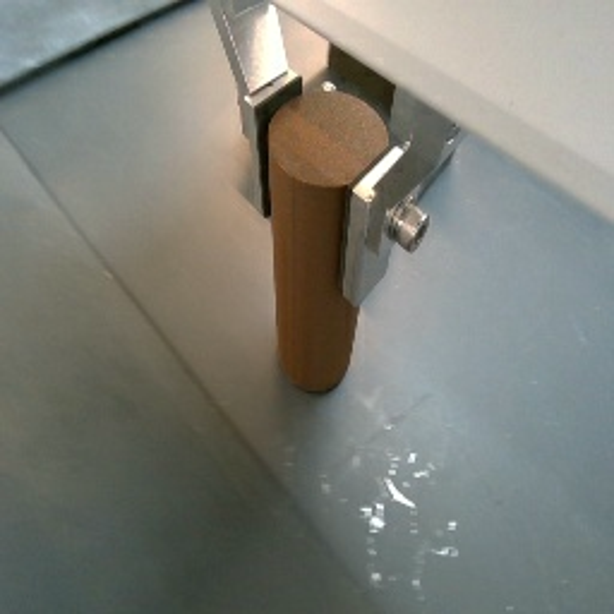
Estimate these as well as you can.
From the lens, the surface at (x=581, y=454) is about 189 mm away.
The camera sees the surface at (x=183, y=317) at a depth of 210 mm.
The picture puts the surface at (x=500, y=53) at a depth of 64 mm.
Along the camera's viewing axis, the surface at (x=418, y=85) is 76 mm out.
